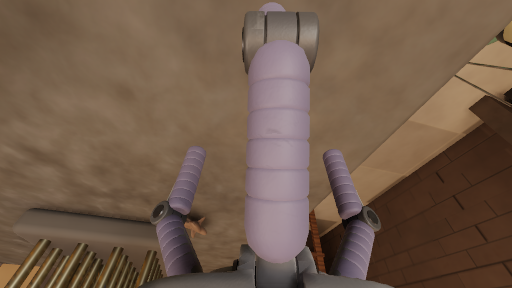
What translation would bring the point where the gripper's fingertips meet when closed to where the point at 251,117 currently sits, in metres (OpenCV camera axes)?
(-0.007, 0.009, -0.088)

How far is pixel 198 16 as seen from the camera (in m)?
0.157

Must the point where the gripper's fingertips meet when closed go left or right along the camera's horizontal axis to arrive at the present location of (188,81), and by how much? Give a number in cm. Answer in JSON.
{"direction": "left", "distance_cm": 7.3}

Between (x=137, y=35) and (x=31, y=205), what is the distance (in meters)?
0.467

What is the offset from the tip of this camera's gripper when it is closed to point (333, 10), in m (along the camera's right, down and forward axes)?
(0.052, -0.087, 0.022)

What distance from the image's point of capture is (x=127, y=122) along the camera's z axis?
236 millimetres

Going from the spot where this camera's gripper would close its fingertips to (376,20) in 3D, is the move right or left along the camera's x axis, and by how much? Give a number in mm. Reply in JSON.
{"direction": "right", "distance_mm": 87}

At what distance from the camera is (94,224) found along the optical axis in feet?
1.318

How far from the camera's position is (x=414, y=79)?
190 mm

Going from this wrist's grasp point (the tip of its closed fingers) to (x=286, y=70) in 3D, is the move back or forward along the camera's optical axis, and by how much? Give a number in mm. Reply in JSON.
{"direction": "back", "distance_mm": 91}

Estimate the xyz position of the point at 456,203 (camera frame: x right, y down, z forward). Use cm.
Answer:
(134.2, 39.8, 134.2)

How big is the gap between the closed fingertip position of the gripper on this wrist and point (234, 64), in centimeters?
8.3

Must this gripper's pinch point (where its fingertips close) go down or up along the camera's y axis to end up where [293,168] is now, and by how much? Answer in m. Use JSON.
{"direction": "down", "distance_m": 0.019}

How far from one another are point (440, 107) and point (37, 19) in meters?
1.670

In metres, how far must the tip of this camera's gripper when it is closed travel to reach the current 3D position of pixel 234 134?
0.121

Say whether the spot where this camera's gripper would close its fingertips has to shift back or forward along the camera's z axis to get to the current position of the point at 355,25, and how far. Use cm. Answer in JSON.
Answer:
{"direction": "forward", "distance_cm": 2.8}

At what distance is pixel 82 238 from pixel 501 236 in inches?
73.70

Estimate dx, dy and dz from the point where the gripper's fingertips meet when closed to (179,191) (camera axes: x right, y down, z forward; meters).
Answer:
(-0.052, 0.043, -0.011)

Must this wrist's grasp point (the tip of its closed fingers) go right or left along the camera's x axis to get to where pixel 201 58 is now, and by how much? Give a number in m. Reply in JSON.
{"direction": "left", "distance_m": 0.055}

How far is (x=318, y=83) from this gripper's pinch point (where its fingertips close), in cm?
9.6
